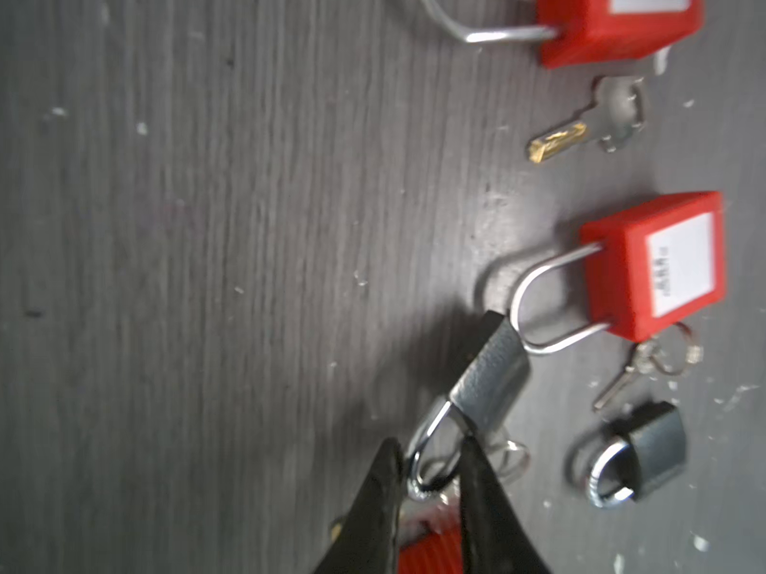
**Question:** If the gripper always grabs whichever remaining object is closest to the camera, would it grab the red padlock at pixel (587, 30) later than the small black padlock at pixel (645, 453)?
(a) yes
(b) no
**Answer:** (b)

**Question:** If you rotated this photo by 180 degrees, would the small black padlock at pixel (645, 453) be the lower of the two, compared with the key at pixel (610, 122)?
(a) yes
(b) no
**Answer:** (b)

**Question:** During a right-to-left gripper sweep in the camera's view, is the small black padlock at pixel (645, 453) reached after or before the gripper's present spot?
(a) before
(b) after
**Answer:** (a)

